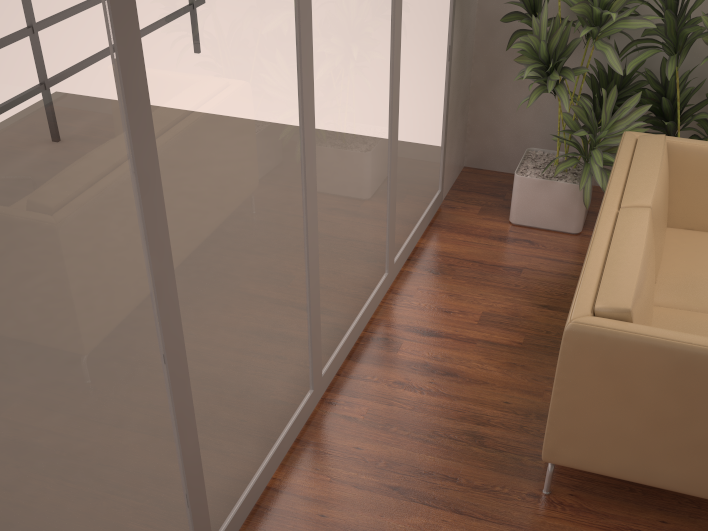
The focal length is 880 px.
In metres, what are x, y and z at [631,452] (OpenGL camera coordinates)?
(0.99, -0.67, -3.09)

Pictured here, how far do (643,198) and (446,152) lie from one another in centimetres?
187

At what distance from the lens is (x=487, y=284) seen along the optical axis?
4665 millimetres

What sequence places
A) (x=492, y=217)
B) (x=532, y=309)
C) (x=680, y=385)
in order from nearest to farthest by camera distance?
(x=680, y=385)
(x=532, y=309)
(x=492, y=217)

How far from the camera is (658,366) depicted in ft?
9.49

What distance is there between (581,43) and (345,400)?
276cm

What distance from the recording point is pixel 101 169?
2.02 meters

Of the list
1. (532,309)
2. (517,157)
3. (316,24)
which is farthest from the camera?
(517,157)

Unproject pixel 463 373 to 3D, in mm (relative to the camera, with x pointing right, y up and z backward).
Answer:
(500, -492, -3994)

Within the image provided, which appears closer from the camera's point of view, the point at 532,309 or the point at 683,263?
the point at 683,263

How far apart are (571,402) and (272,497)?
3.87ft

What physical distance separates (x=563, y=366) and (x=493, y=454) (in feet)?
2.23

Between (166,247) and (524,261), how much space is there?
291cm

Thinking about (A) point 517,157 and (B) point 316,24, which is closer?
(B) point 316,24

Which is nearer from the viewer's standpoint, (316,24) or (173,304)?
(173,304)

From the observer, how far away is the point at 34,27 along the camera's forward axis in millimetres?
1747

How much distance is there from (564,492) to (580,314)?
80cm

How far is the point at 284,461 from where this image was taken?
3.49 metres

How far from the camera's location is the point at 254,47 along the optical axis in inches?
105

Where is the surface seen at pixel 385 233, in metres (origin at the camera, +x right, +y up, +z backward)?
(0.15, 0.15, -4.36)

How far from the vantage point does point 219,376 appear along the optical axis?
9.15 feet

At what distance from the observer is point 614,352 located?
9.59 ft

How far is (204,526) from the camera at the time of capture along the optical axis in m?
2.84
